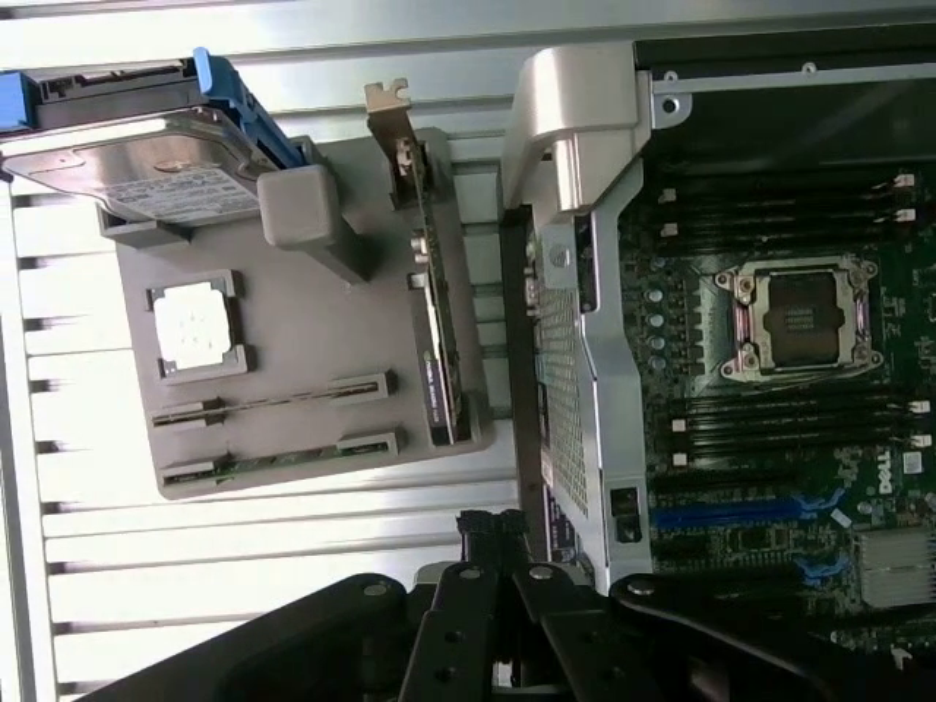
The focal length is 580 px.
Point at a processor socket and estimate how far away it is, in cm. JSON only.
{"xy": [800, 315], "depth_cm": 35.3}
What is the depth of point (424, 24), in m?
0.372
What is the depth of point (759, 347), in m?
0.352
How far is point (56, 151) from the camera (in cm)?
22.3
